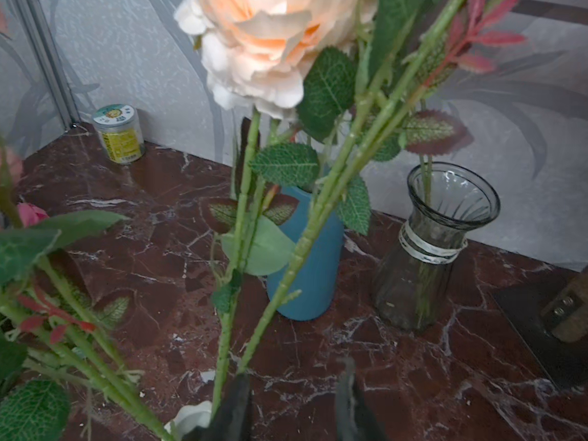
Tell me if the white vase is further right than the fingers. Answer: no
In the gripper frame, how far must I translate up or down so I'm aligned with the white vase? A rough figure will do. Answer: down: 16 centimeters
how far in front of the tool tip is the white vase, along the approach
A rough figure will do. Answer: about 9 centimeters
